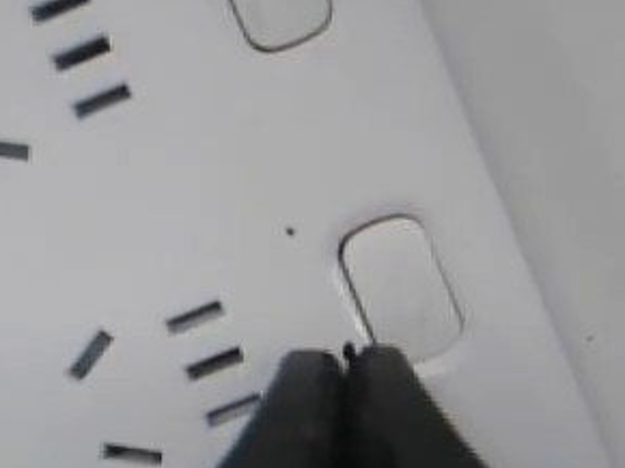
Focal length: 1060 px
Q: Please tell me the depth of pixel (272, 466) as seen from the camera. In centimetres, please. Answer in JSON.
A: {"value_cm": 9.0}
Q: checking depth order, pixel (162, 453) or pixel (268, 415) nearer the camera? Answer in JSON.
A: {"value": "pixel (268, 415)"}
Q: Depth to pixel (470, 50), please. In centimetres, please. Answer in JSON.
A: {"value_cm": 14.5}
